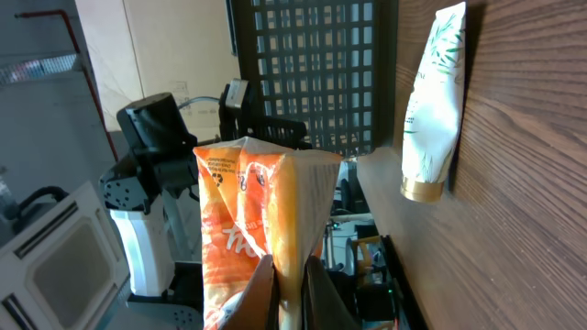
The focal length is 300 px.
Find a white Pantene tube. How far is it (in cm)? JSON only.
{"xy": [435, 105], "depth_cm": 30.8}
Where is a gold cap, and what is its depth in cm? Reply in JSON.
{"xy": [425, 192], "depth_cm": 33.9}
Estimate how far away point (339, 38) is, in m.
0.502
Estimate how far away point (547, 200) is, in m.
0.202
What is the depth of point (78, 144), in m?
3.427
